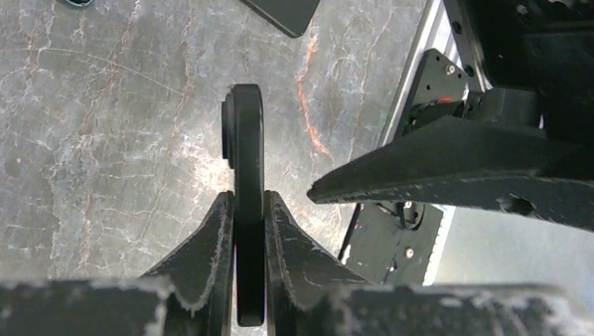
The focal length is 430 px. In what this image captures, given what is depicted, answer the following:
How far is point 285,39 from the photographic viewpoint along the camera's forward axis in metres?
0.42

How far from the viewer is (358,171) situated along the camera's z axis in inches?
7.37

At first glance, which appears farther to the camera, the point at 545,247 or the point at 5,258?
the point at 545,247

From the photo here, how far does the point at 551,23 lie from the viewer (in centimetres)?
14.9

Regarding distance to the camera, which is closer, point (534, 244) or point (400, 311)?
point (400, 311)

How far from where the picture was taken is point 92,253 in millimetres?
326

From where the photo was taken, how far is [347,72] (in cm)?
45.6

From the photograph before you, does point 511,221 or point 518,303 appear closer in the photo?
point 518,303

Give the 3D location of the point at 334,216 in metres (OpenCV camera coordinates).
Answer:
(0.037, 0.048, 0.445)

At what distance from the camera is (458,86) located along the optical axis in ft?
1.74

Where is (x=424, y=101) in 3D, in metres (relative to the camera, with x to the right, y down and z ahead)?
(0.144, -0.076, 0.501)

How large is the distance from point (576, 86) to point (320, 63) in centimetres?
31.7

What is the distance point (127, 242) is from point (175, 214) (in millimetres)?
44

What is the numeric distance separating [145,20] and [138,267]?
20.6cm

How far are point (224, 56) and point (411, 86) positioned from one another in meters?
0.23

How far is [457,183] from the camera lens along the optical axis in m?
0.16

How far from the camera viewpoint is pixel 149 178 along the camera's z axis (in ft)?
1.15

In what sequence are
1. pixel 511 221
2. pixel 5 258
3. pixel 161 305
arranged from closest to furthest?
pixel 161 305 → pixel 5 258 → pixel 511 221

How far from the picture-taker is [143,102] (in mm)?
347

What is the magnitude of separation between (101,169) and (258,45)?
0.18 meters

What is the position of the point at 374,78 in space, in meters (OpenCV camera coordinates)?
(0.084, -0.099, 0.475)

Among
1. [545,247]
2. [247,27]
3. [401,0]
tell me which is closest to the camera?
[247,27]

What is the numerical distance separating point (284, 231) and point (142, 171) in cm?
27.3
